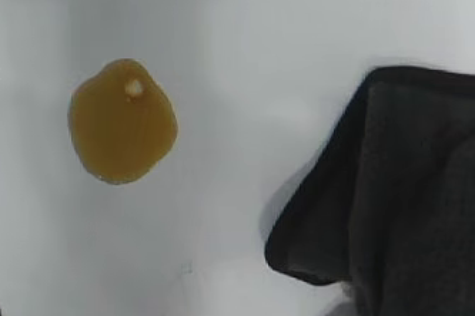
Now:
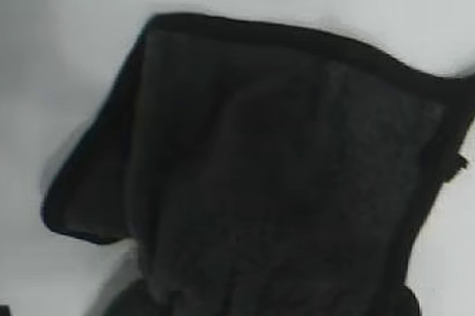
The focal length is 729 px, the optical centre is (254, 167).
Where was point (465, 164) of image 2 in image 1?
out of view
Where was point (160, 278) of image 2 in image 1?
out of view
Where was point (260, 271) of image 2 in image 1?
out of view
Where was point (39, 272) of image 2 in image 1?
[254, 307]
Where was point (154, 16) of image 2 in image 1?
[374, 69]
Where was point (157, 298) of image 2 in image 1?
out of view
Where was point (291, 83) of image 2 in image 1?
out of view
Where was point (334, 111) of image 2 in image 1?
out of view
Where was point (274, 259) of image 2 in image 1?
out of view
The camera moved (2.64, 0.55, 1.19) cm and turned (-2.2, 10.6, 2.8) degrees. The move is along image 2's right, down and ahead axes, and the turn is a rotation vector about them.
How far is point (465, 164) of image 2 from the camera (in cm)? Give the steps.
In image 1: out of view, so can't triangulate
Estimated depth ≈ 22.7 cm
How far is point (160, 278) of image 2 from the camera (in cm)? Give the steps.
In image 1: out of view, so can't triangulate
Estimated depth ≈ 19.6 cm
